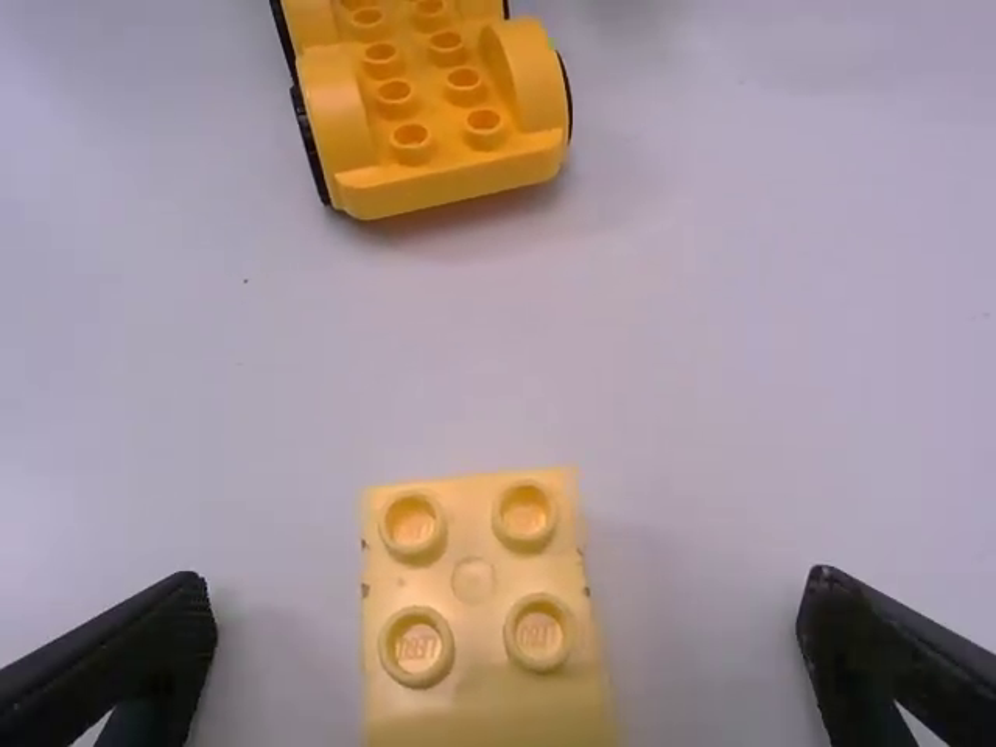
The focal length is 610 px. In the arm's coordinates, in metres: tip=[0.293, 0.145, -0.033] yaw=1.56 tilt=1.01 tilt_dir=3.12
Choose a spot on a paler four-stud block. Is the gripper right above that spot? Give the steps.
Paler four-stud block: pixel (475, 669)
Going straight down, the gripper lands at: (504, 604)
Gap right in the image ≈ -0.004 m
Gap up in the image ≈ -0.011 m
Image right, in the arm's axes = (cos(yaw), sin(yaw)) = (cos(1.56), sin(1.56)) = (0.011, 1.000)
Image up, in the arm's axes = (-sin(yaw), cos(yaw)) = (-1.000, 0.011)
Move = gap right × image right + gap up × image up = -0.004 × (0.011, 1.000) + (-0.011) × (-1.000, 0.011) = (0.011, -0.004) m
Goal = tip + move = (0.293, 0.145) + (0.011, -0.004) = (0.304, 0.141) m
Length of the move = √(0.011² + (-0.004)²) = 0.012 m
Lined up (within 0.02 m)? 0.012 < 0.02, so yes
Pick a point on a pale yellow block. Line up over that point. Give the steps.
Pale yellow block: pixel (472, 623)
Going straight down, the gripper lands at: (504, 604)
Gap right in the image ≈ -0.004 m
Gap up in the image ≈ -0.005 m
Image right, in the arm's axes = (cos(yaw), sin(yaw)) = (cos(1.56), sin(1.56)) = (0.011, 1.000)
Image up, in the arm's axes = (-sin(yaw), cos(yaw)) = (-1.000, 0.011)
Move = gap right × image right + gap up × image up = -0.004 × (0.011, 1.000) + (-0.005) × (-1.000, 0.011) = (0.005, -0.004) m
Goal = tip + move = (0.293, 0.145) + (0.005, -0.004) = (0.298, 0.141) m
Length of the move = √(0.005² + (-0.004)²) = 0.006 m
Lined up before moving (within 0.02 m)? 0.006 < 0.02, so yes
